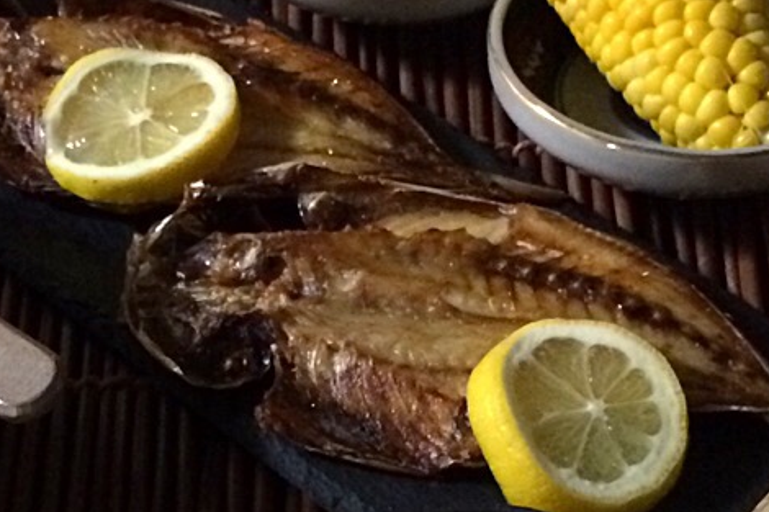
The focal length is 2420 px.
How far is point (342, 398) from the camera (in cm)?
55.8
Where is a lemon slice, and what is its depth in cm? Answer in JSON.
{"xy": [580, 421], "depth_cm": 52.6}
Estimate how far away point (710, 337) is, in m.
0.552
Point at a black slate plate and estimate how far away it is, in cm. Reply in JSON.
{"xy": [359, 493], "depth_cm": 54.4}
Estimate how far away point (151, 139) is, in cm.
60.2
